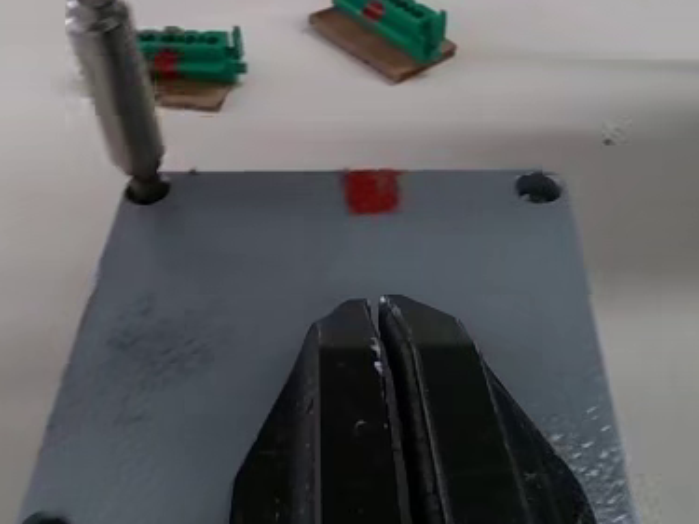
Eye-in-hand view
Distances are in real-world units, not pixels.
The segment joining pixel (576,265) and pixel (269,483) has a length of 6.5 centimeters.
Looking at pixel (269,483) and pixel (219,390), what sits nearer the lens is pixel (269,483).
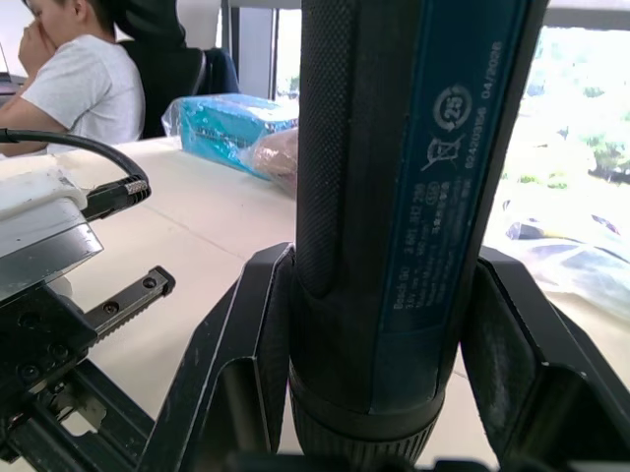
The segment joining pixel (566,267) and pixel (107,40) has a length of 127.5 centimeters.
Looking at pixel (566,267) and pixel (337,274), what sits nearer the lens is pixel (337,274).
